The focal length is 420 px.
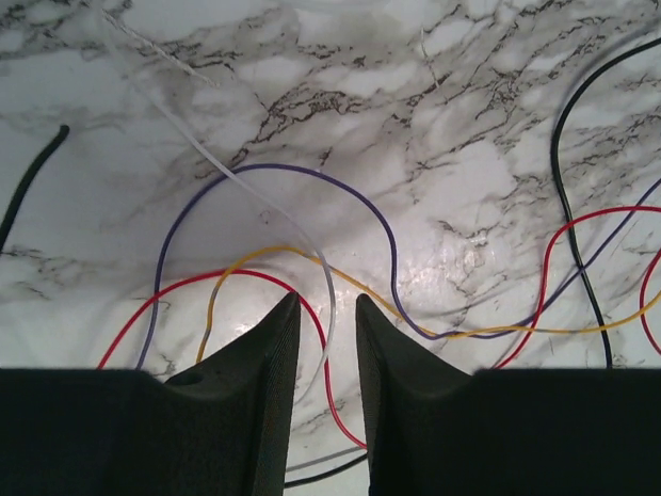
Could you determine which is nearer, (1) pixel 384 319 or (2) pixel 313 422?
(1) pixel 384 319

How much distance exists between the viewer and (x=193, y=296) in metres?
0.16

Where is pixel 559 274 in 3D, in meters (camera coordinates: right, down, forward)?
(0.116, 0.014, 0.210)

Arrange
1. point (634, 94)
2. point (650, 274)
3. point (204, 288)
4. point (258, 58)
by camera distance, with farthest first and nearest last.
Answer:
1. point (650, 274)
2. point (634, 94)
3. point (204, 288)
4. point (258, 58)

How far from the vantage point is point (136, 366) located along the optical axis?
168 mm

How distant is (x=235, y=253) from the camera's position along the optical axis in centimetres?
16.3

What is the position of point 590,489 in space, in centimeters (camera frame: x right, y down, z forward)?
(1.8, 1.6, 2.8)

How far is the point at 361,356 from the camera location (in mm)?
119

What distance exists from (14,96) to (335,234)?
0.381 ft

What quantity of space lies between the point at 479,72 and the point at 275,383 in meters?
0.14

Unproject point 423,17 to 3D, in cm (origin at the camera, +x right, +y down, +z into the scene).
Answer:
(3.4, -8.4, 15.2)

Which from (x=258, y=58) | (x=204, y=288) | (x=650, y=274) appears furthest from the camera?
(x=650, y=274)

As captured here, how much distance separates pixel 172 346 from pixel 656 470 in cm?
16.7

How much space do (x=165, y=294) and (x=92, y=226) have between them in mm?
36

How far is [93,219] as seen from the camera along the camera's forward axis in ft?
0.48

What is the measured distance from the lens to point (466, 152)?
17.4 cm

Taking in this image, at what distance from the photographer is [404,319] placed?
194mm

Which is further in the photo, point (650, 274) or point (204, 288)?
point (650, 274)

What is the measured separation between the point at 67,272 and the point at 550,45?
0.21m

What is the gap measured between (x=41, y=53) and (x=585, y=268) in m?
0.24

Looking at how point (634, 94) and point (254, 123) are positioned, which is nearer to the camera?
point (254, 123)

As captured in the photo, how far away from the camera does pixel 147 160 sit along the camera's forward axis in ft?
0.47

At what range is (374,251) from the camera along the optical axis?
0.585 ft
